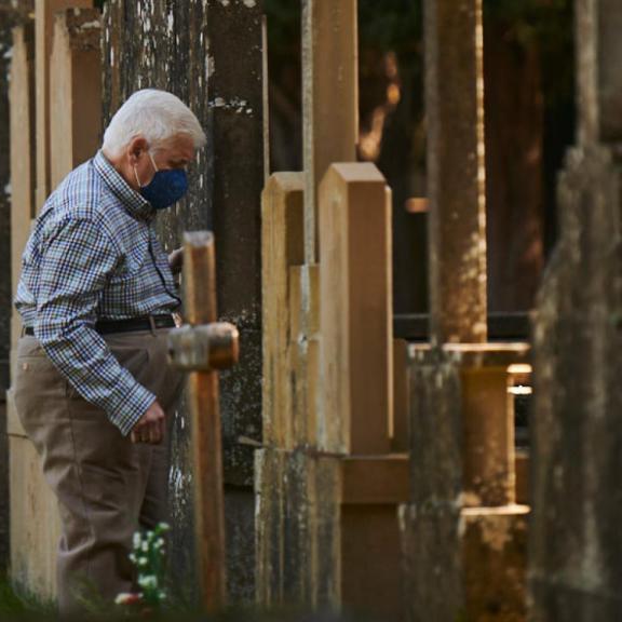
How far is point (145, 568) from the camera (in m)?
13.906
